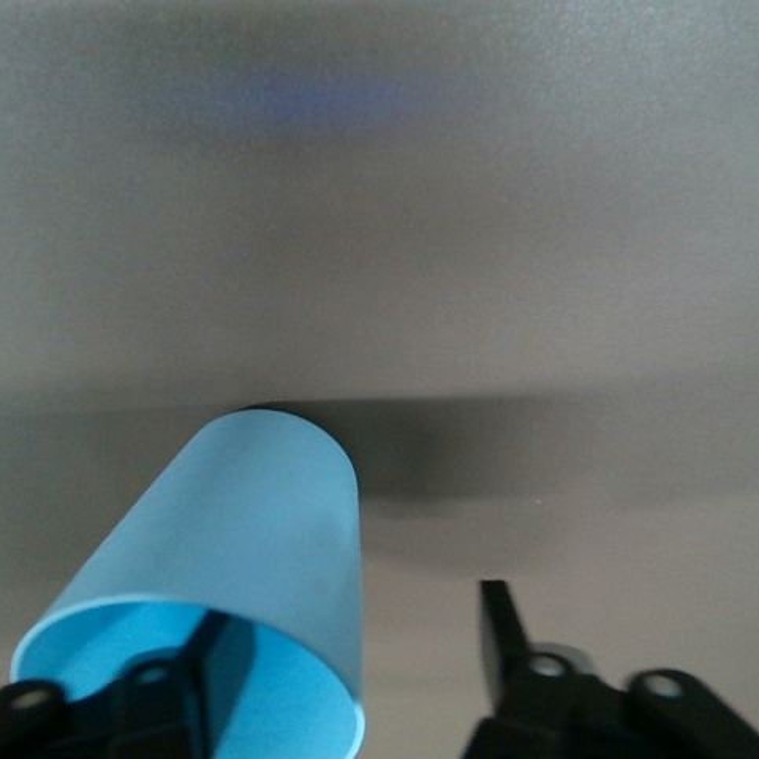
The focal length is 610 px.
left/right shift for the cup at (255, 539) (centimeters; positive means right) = -2.3
